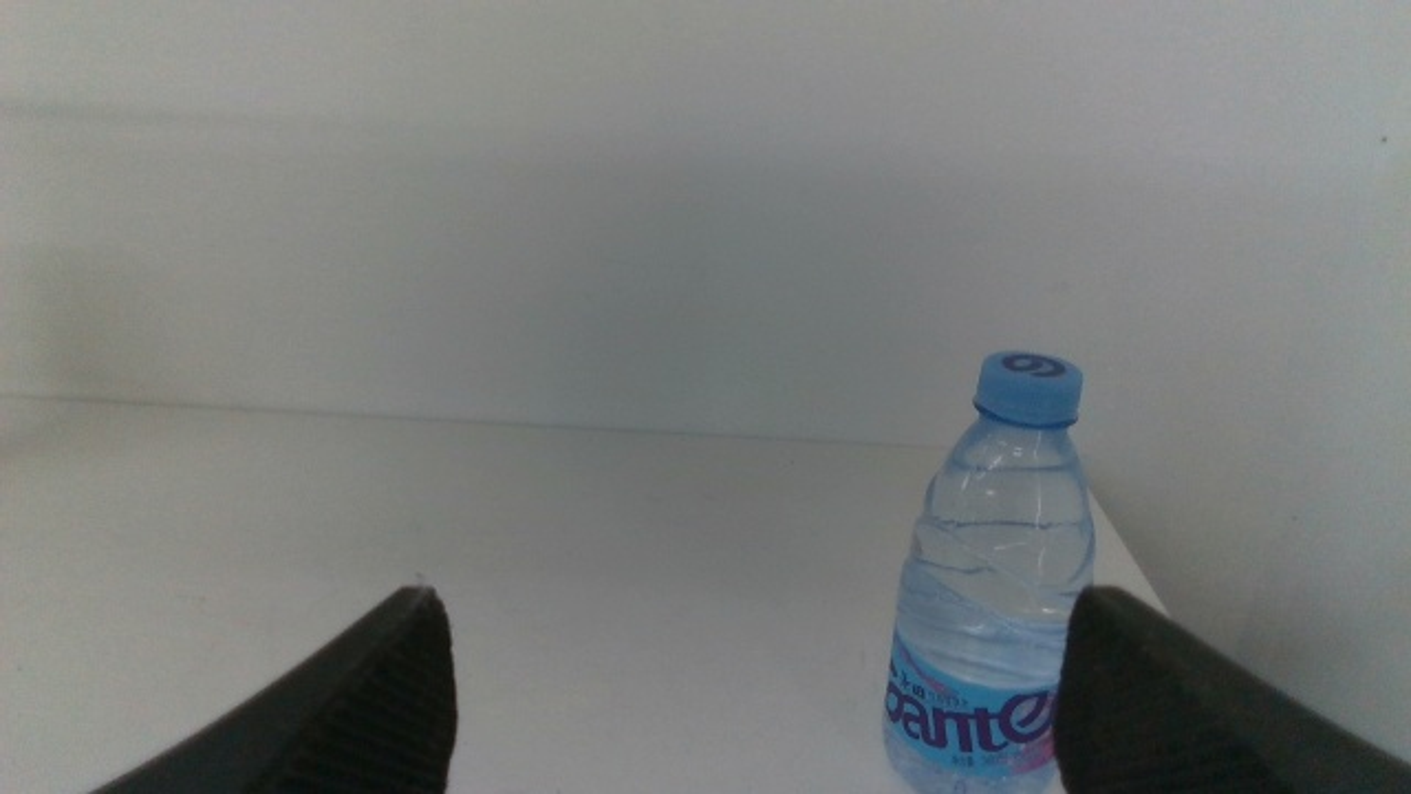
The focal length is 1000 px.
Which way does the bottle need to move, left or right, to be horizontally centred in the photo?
Left

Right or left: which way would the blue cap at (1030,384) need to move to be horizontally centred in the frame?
Left

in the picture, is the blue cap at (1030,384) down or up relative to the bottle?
Up

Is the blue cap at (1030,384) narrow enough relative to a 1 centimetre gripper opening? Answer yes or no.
No

